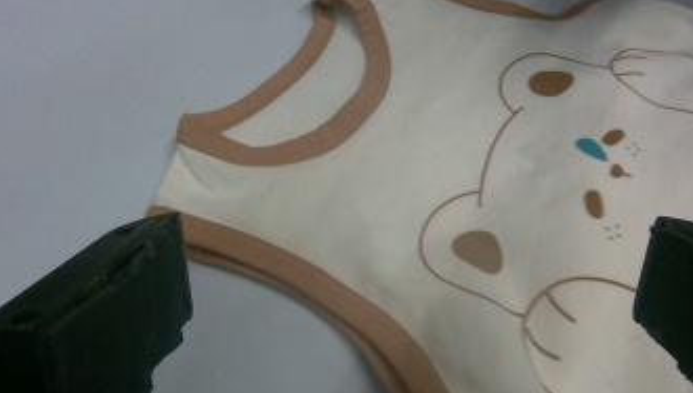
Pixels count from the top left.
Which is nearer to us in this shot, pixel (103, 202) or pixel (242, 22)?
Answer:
Pixel (103, 202).
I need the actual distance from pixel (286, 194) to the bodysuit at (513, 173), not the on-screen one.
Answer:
101 mm.
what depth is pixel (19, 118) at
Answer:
213 mm.
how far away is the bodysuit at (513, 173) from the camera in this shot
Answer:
202 mm.
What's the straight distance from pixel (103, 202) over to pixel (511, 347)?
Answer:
167 mm.
